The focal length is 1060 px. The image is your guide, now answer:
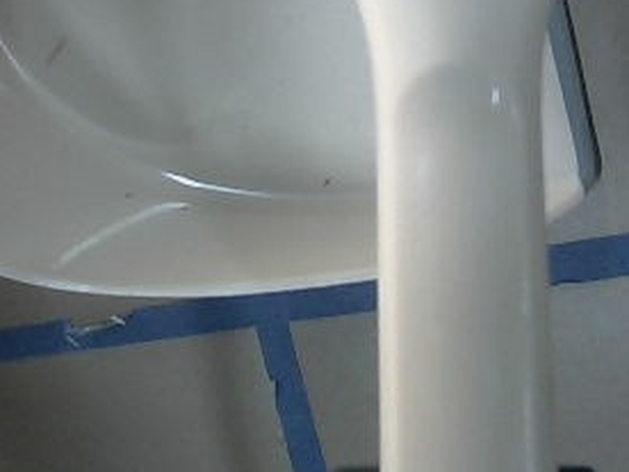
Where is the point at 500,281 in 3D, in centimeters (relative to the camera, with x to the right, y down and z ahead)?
(2.4, 0.6, 13.6)

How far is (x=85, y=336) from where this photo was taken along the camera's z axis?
30.4 cm

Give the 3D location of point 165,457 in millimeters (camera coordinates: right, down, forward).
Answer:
(-41, 61, 304)

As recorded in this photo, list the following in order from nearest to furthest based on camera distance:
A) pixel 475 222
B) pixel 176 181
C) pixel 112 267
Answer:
1. pixel 475 222
2. pixel 112 267
3. pixel 176 181

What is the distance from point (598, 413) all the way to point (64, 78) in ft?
0.521

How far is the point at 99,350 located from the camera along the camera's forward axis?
0.996ft

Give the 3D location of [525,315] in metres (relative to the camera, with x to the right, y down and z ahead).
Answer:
(0.027, 0.010, 0.137)

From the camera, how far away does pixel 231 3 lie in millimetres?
254

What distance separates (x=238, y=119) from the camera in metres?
0.261

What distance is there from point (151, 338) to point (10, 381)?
53 mm

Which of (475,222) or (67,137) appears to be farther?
(67,137)

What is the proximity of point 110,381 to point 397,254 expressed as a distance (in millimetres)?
182

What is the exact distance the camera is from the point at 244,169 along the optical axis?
0.860 ft

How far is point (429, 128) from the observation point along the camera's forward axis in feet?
0.457

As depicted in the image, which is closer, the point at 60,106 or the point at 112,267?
the point at 112,267

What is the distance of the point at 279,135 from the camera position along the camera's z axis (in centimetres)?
25.8

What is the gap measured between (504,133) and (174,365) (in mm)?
174

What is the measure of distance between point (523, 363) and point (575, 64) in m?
0.110

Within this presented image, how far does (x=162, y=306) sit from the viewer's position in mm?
292

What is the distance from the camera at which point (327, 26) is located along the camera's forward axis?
0.804 ft

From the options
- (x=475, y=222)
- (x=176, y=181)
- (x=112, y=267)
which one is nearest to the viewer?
(x=475, y=222)

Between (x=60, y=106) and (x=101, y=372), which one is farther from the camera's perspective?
(x=101, y=372)

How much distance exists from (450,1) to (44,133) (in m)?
0.161
